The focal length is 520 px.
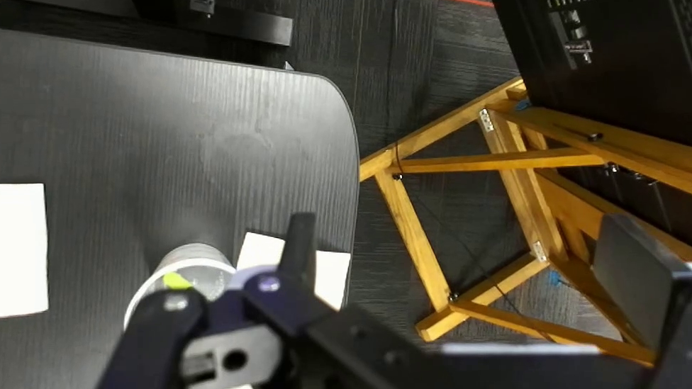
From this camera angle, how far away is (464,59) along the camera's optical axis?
4.931 feet

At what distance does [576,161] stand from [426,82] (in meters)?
0.714

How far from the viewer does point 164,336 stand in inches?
3.90

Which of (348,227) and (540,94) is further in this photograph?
(540,94)

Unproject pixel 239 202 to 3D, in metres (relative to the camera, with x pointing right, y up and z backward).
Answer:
(-0.098, -0.007, -0.483)

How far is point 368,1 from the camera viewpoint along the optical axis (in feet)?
4.568

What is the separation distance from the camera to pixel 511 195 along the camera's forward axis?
159.9 cm

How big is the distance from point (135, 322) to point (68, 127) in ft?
1.259

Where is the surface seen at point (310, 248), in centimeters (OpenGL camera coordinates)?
(-0.9, -1.4, -13.8)

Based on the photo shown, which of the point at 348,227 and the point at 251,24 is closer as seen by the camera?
the point at 348,227

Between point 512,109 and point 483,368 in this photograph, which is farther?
point 512,109

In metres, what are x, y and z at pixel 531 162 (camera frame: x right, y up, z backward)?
(0.324, 0.056, -0.901)

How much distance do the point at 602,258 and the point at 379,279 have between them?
1.376 meters

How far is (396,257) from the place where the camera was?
1.520 meters

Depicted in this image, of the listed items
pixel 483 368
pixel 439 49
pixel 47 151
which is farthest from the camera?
pixel 439 49

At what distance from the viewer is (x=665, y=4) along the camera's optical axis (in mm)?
643

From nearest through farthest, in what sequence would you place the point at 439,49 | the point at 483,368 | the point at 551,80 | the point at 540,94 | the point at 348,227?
the point at 483,368 → the point at 348,227 → the point at 551,80 → the point at 540,94 → the point at 439,49

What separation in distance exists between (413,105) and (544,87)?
1.355 feet

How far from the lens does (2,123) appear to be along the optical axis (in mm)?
415

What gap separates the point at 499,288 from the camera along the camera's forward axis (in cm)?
158.8

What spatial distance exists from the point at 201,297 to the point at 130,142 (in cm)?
37.2

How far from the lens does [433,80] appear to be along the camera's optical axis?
1484 mm

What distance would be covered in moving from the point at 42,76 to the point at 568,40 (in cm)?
86.5
